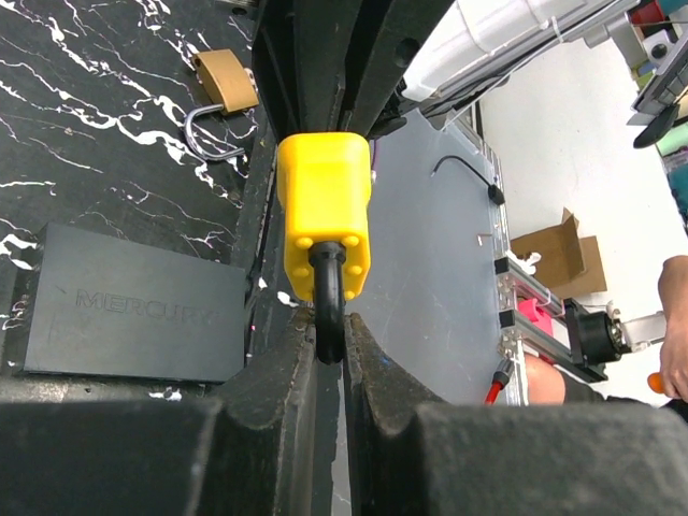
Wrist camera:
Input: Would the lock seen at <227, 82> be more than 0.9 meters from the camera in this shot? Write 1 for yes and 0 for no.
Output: 0
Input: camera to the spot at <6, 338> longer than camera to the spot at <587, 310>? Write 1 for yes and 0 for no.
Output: 0
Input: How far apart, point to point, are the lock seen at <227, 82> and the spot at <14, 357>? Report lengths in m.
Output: 0.324 meters
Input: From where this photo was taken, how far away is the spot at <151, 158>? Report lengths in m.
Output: 0.407 meters
